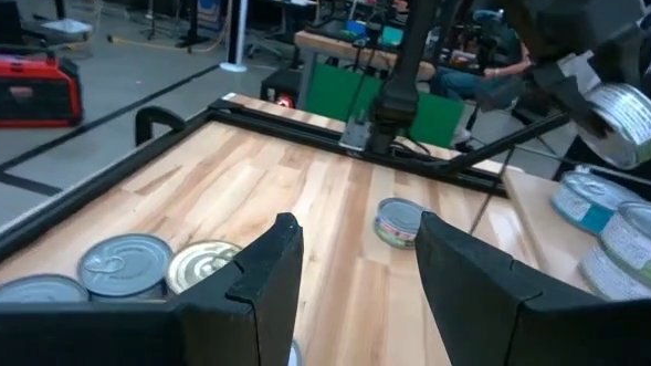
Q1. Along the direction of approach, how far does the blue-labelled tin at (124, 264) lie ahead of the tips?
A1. 209 millimeters

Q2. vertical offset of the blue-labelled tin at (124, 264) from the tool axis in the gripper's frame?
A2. 158 millimeters down

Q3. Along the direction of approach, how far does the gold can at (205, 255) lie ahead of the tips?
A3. 229 millimeters

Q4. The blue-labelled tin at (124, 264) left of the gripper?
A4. yes

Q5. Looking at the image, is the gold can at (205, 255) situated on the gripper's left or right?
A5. left

